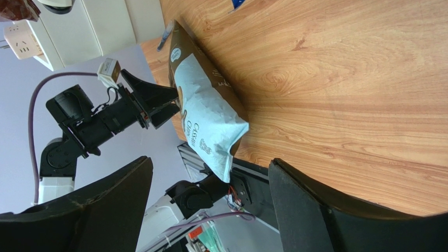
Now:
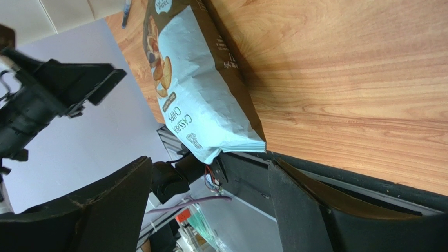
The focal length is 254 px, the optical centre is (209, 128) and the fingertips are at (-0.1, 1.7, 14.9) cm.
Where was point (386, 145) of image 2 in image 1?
[426, 188]
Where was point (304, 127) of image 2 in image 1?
[341, 162]
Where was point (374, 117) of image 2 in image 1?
[416, 162]
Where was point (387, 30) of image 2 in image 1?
[435, 90]
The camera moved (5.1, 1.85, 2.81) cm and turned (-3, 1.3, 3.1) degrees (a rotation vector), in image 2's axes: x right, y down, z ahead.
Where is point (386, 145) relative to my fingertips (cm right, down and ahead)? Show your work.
Same point in image 1: (426, 188)
Lens distortion: small
Corrected for the turn = (426, 188) rotated by (3, -1.3, -3.1) degrees = (417, 162)
Disparity in x = 417 - 386 = 31 px
Pixels from centre = 417 - 209 = 208 px
Depth = (focal length * move right - pixels from centre * move ahead) / disparity = (254 * 5.1 - 208 * 2.81) / 31 = (1295.4 - 584.48) / 31 = 710.92 / 31 = 22.9 cm
Right of the camera ≈ 16.3 cm
Down from the camera ≈ 1.6 cm
From the fingertips = (right, down, depth) - fingertips = (16.3, 1.6, 22.9) - (-0.1, 1.7, 14.9) = (16.4, -0.1, 8.0) cm
Between the fingers? no
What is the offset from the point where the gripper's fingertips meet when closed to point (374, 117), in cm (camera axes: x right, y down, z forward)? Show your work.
Same point in image 1: (416, 162)
Lens distortion: small
Corrected for the turn = (416, 162) rotated by (3, -1.3, -3.1) degrees = (407, 137)
Disparity in x = 407 - 374 = 33 px
Pixels from centre = 407 - 209 = 198 px
Depth = (focal length * move right - pixels from centre * move ahead) / disparity = (254 * 5.1 - 198 * 2.81) / 33 = (1295.4 - 556.38) / 33 = 739.02 / 33 = 22.4 cm
Right of the camera ≈ 14.8 cm
Down from the camera ≈ -1.0 cm
From the fingertips = (right, down, depth) - fingertips = (14.8, -1.0, 22.4) - (-0.1, 1.7, 14.9) = (14.9, -2.7, 7.5) cm
Between the fingers? no
